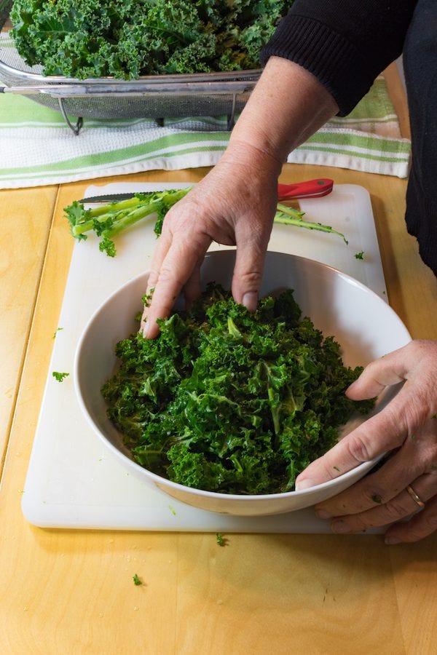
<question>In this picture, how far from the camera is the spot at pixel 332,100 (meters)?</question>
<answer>It's roughly 0.792m from the lens.</answer>
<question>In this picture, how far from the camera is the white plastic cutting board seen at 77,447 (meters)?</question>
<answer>It's roughly 0.765m from the lens.</answer>
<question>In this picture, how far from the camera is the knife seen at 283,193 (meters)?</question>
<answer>It's roughly 0.934m from the lens.</answer>
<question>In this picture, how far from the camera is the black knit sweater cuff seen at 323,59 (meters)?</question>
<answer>It's roughly 0.759m from the lens.</answer>
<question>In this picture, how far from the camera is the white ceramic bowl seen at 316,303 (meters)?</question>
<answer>It's roughly 0.793m from the lens.</answer>
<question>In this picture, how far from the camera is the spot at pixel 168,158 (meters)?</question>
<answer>It's roughly 1.012m from the lens.</answer>
